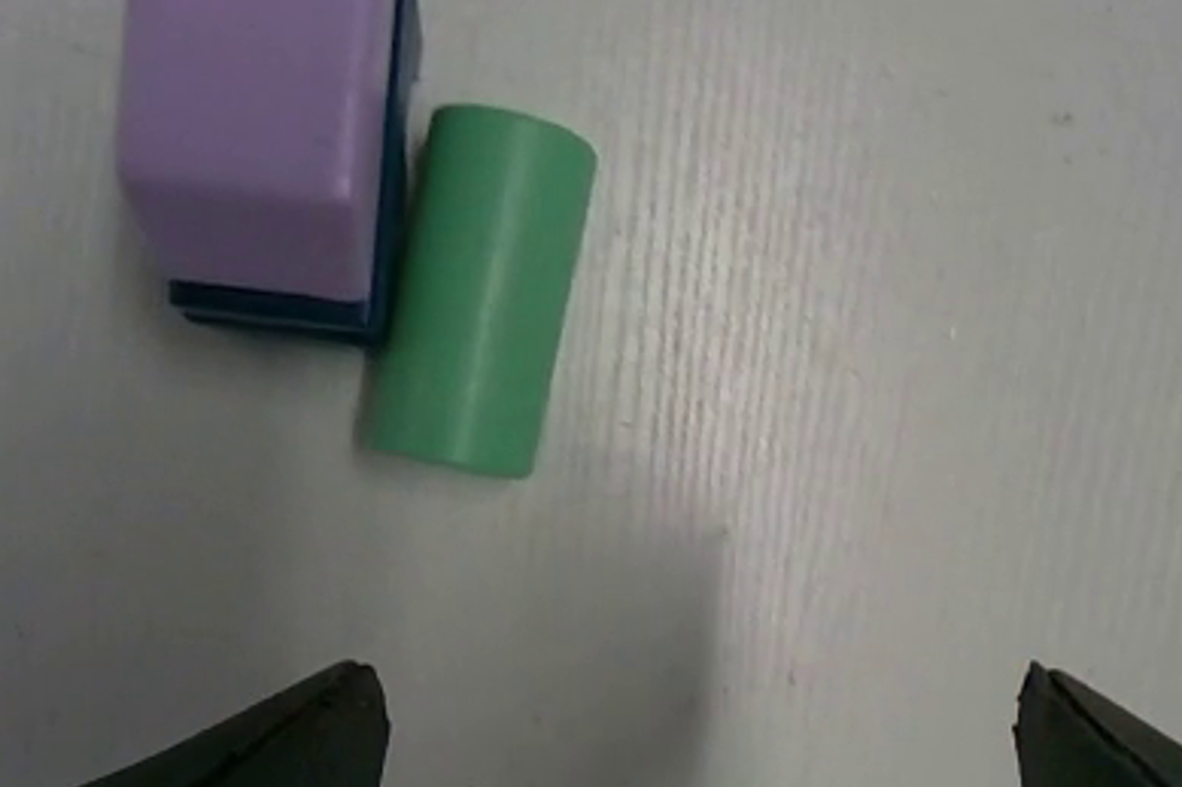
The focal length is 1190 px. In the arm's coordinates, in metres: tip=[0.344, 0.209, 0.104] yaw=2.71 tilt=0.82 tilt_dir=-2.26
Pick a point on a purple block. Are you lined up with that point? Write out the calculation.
Purple block: at (256, 7)
Where the gripper would land, going straight down: (596, 602)
Gap right in the picture ≈ -0.053 m
Gap up in the picture ≈ 0.086 m
Picture right, in the arm's axes = (cos(yaw), sin(yaw)) = (cos(2.71), sin(2.71)) = (-0.908, 0.418)
Picture up, in the arm's axes = (-sin(yaw), cos(yaw)) = (-0.418, -0.908)
Move = gap right × picture right + gap up × picture up = -0.053 × (-0.908, 0.418) + 0.086 × (-0.418, -0.908) = (0.012, -0.100) m
New position = tip + move = (0.344, 0.209) + (0.012, -0.100) = (0.356, 0.109) m
Length of the move = √(0.012² + (-0.100)²) = 0.101 m
Lined up (within 0.02 m)? 0.101 ≥ 0.02, so no
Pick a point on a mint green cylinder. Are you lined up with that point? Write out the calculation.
Mint green cylinder: at (460, 387)
Where the gripper would land, going straight down: (596, 602)
Gap right in the picture ≈ -0.026 m
Gap up in the picture ≈ 0.041 m
Picture right, in the arm's axes = (cos(yaw), sin(yaw)) = (cos(2.71), sin(2.71)) = (-0.908, 0.418)
Picture up, in the arm's axes = (-sin(yaw), cos(yaw)) = (-0.418, -0.908)
Move = gap right × picture right + gap up × picture up = -0.026 × (-0.908, 0.418) + 0.041 × (-0.418, -0.908) = (0.006, -0.048) m
New position = tip + move = (0.344, 0.209) + (0.006, -0.048) = (0.350, 0.161) m
Length of the move = √(0.006² + (-0.048)²) = 0.048 m
Lined up (within 0.02 m)? 0.048 ≥ 0.02, so no
